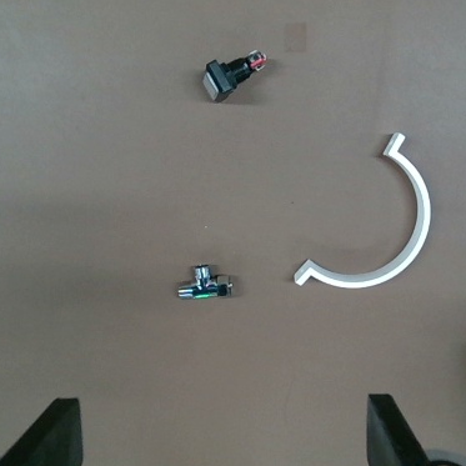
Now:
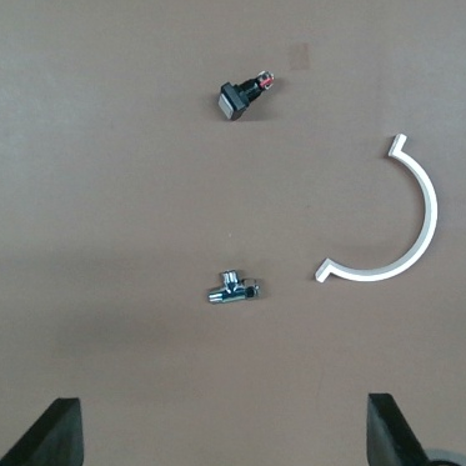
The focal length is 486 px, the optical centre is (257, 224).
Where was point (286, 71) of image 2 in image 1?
[280, 53]
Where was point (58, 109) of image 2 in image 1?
[22, 72]
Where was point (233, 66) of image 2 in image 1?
[221, 42]
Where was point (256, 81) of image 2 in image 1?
[246, 61]
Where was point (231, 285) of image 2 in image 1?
[203, 281]
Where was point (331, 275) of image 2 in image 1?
[311, 278]
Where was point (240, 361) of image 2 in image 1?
[207, 361]
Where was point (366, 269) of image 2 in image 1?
[349, 274]
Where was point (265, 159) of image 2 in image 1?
[250, 147]
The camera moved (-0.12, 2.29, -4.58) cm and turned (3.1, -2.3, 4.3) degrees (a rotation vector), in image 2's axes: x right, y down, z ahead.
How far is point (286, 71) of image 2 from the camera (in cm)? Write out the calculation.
In image 1: (280, 53)
Lens distortion: small
Corrected for the turn = (280, 53) rotated by (-3.1, 2.3, -4.3) degrees = (287, 80)
Shift in y = 80 − 71 = 9 px, too small to triangulate
Estimated depth ≈ 55.9 cm
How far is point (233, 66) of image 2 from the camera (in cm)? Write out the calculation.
In image 1: (221, 42)
Lens distortion: small
Corrected for the turn = (221, 42) rotated by (-3.1, 2.3, -4.3) degrees = (229, 74)
Shift in y = 74 − 66 = 8 px, too small to triangulate
Estimated depth ≈ 56.1 cm
